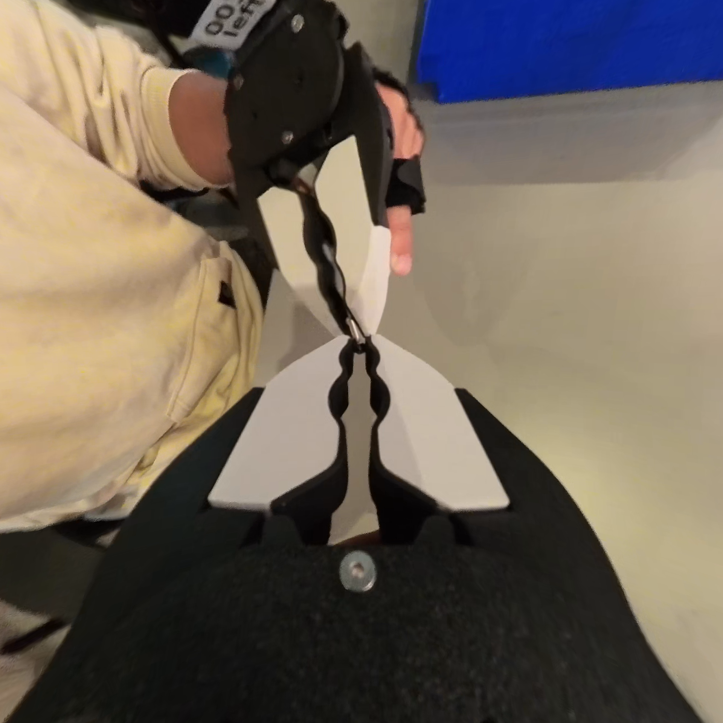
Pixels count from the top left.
<question>Is the spot at pixel (441, 311) more than 12 cm from where the picture was taken?</question>
<answer>Yep</answer>
<question>The spot at pixel (703, 89) or the spot at pixel (141, 462), which one's closer?</question>
<answer>The spot at pixel (703, 89)</answer>
<question>Which has the larger distance to the camera, the spot at pixel (206, 12) or the spot at pixel (374, 0)?</question>
<answer>The spot at pixel (374, 0)</answer>
<question>Give me the depth of the spot at pixel (328, 55). (in centimetres)</question>
<answer>About 13.0 cm</answer>
<question>From this vantage point, how far off is the spot at pixel (480, 246)? (in centimetres)</question>
<answer>About 27.8 cm</answer>
